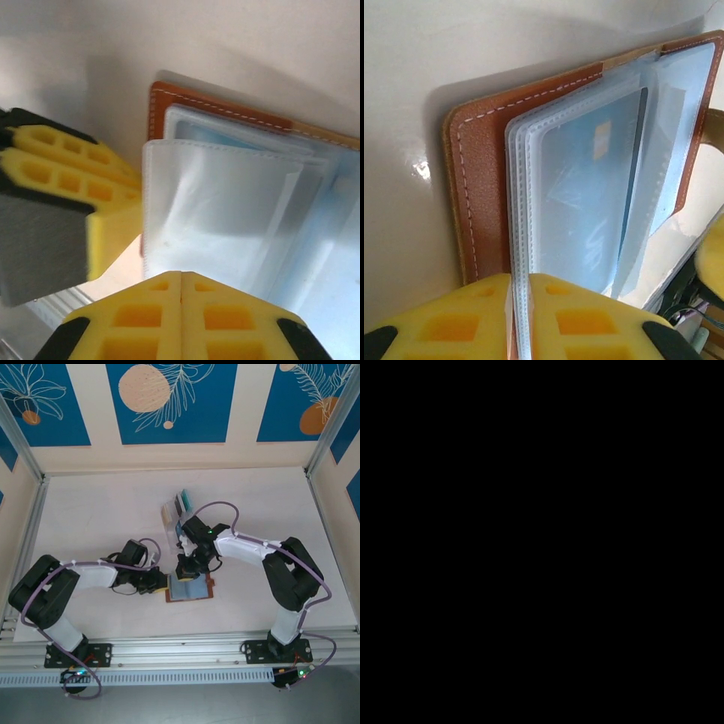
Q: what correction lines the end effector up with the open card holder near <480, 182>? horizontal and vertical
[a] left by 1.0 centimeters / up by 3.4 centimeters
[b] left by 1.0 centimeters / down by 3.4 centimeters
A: [a] left by 1.0 centimeters / up by 3.4 centimeters
